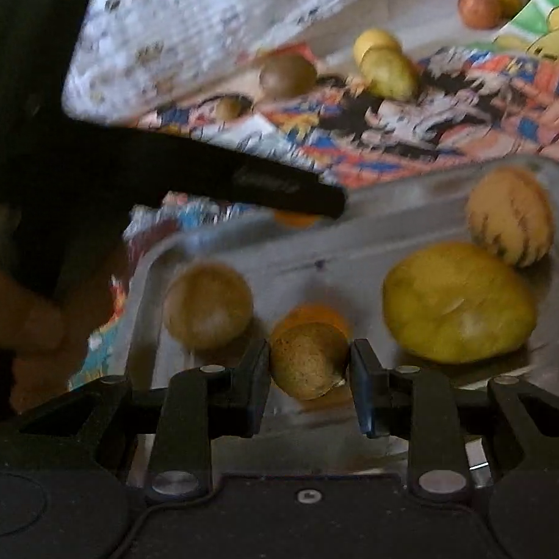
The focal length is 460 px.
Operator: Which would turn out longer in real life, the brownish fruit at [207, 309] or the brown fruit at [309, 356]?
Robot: the brownish fruit
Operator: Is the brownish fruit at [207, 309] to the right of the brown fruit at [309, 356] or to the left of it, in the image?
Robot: left
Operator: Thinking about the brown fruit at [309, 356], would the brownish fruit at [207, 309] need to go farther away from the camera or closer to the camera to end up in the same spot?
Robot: closer
